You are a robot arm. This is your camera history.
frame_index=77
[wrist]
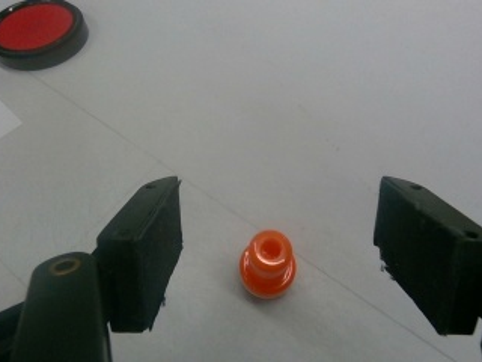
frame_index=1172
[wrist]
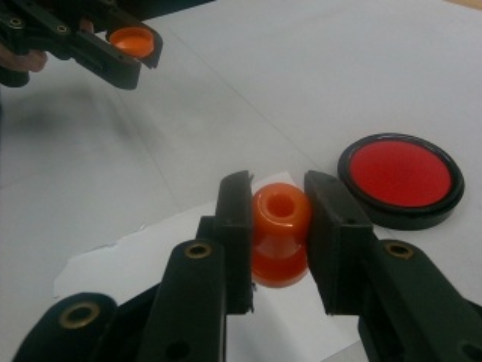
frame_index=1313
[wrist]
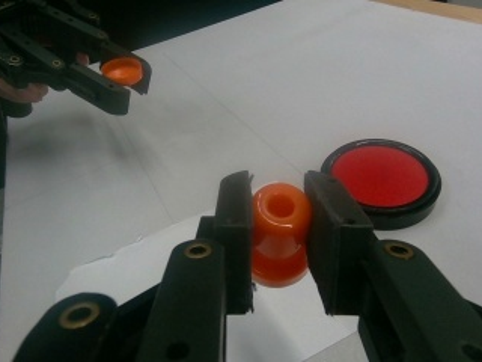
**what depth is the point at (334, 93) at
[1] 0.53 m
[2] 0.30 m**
2

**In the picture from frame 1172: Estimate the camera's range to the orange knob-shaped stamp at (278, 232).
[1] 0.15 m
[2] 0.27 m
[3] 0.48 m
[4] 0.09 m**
4

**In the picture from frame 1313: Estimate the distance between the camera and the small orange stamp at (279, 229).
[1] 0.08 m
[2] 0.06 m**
1

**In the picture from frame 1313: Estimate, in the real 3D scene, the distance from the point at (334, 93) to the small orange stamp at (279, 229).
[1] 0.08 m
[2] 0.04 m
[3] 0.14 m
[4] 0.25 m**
4

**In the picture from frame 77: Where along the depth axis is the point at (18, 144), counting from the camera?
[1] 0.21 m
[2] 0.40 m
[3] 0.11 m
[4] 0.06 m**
1

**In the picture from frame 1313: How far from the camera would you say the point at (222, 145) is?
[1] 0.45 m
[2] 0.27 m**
2

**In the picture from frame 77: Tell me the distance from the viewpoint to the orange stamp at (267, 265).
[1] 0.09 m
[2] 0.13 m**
2

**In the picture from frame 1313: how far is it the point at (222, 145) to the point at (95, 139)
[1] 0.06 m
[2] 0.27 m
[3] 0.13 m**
3

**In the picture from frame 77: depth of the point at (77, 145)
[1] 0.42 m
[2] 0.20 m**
2

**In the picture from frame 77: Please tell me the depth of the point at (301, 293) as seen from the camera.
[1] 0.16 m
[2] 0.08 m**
1

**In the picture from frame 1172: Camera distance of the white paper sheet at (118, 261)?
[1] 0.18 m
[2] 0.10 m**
1

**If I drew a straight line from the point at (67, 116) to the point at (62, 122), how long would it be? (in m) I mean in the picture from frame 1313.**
0.01 m

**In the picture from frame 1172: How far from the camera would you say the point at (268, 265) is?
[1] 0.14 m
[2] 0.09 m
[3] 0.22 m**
2

